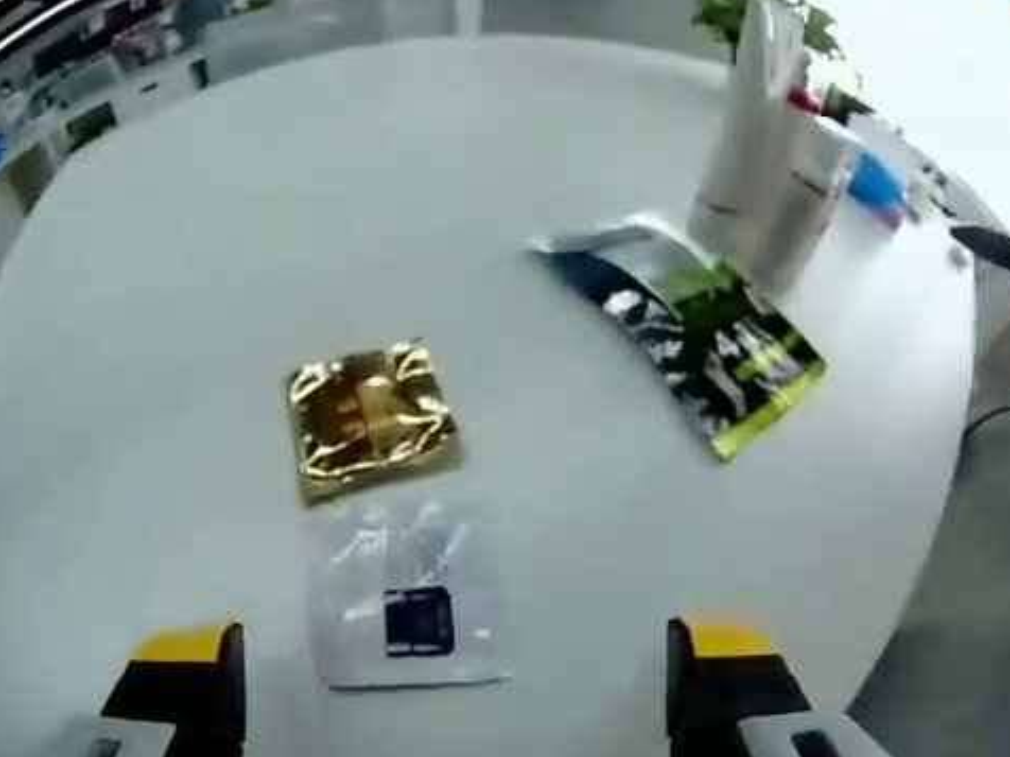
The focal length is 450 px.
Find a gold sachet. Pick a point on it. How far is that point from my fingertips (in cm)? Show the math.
Where the fingertips would meet: pixel (431, 608), depth ≈ 12.4 cm
Gold sachet: pixel (370, 416), depth ≈ 17.8 cm
Forward = object depth - fingertip depth = 17.8 - 12.4 = 5.4 cm
Right of the fingertips ≈ -2.5 cm
Down from the fingertips ≈ -5.8 cm
Total distance = √(forward² + right² + down²) = √(5.4² + (-2.5)² + (-5.8)²) = 8.3 cm
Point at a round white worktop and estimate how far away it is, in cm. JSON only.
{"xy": [249, 253], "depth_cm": 24.4}
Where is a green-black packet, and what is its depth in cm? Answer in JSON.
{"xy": [688, 329], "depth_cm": 19.6}
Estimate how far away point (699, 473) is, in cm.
16.1
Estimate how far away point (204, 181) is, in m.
0.32
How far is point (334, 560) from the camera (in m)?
0.15
